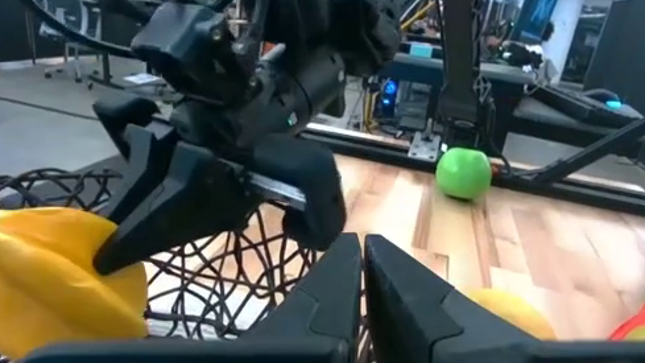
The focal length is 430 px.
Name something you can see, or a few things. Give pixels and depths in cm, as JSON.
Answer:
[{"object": "fruit", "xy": [37, 285], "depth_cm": 19.1}]

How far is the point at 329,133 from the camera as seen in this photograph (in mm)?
733

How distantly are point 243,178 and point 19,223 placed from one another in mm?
106

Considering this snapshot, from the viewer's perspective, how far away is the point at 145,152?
24.1cm

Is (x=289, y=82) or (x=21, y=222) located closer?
(x=21, y=222)

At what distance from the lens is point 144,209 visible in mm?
221

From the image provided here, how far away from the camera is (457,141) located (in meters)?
0.683

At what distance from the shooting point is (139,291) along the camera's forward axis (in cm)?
23.1

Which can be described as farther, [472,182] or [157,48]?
[472,182]

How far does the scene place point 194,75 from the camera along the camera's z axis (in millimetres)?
212

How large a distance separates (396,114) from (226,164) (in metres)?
0.641

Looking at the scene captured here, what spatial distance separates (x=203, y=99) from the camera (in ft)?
0.753

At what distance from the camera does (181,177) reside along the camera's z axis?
0.730 feet

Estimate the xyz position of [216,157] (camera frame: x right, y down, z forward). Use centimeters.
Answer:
(-5.7, -1.3, 23.0)

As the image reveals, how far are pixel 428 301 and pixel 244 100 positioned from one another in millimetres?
195

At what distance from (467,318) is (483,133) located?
0.659m

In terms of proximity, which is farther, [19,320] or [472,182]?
[472,182]

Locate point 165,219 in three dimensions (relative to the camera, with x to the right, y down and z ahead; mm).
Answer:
(-81, 20, 220)
